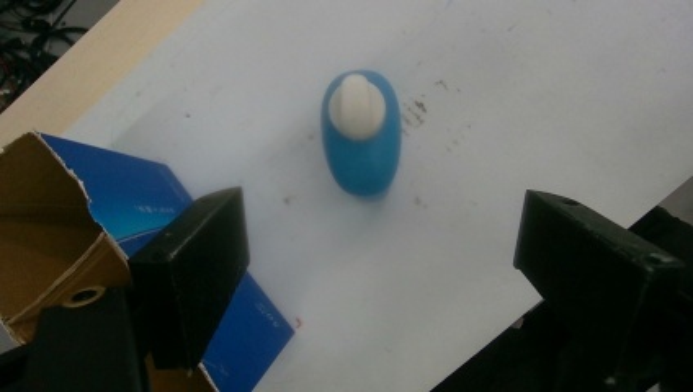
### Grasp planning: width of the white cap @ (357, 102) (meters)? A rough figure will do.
0.03

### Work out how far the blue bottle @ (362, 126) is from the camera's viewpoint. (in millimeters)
201

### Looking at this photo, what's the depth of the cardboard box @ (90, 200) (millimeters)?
251

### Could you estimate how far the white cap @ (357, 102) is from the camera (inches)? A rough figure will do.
8

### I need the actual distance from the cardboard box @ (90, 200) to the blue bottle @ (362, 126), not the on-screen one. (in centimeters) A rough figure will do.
20

